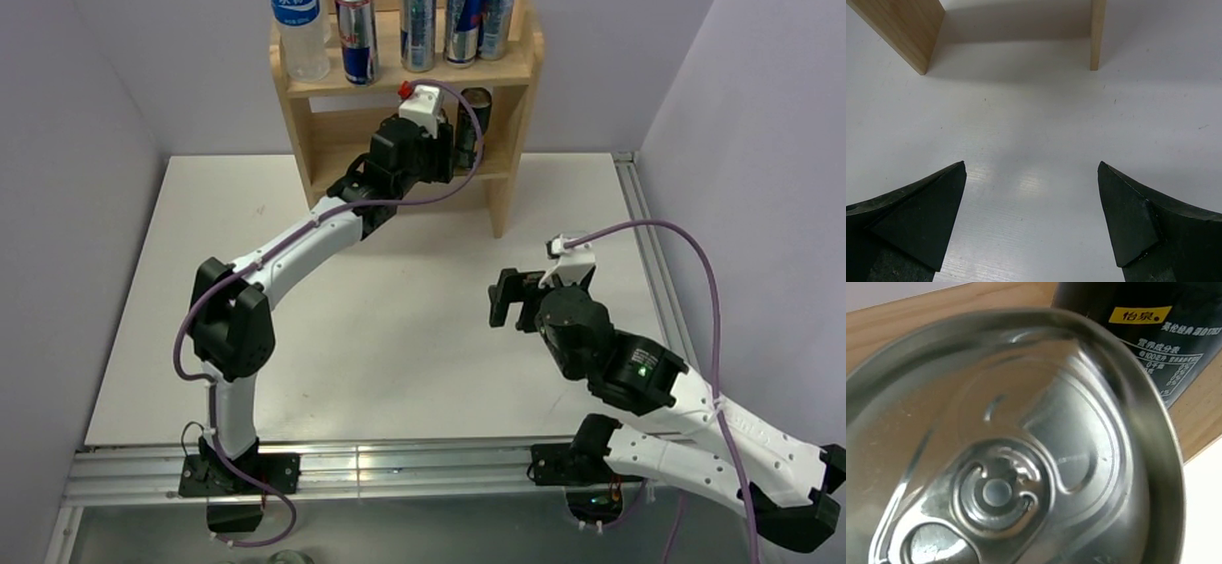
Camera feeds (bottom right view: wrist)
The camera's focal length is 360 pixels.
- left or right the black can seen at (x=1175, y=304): right
